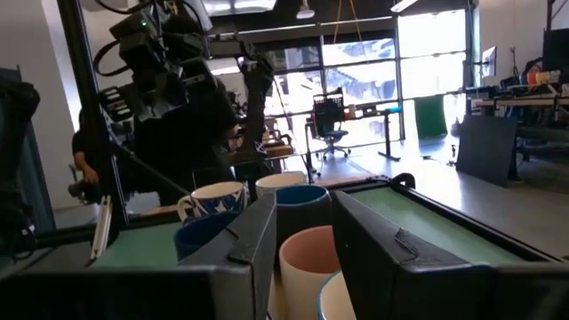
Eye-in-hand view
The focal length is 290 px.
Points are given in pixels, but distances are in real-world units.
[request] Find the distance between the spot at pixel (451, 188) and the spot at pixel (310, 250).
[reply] ~3.54 m
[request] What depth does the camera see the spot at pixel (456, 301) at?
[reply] ~0.04 m
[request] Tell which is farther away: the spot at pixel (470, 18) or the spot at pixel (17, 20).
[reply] The spot at pixel (470, 18)
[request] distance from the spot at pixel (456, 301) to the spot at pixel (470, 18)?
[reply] ~6.04 m
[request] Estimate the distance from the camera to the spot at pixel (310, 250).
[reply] ~0.31 m
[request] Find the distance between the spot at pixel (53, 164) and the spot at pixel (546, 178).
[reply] ~5.39 m
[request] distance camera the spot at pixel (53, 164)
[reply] ~3.00 m
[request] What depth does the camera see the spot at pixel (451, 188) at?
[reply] ~3.30 m
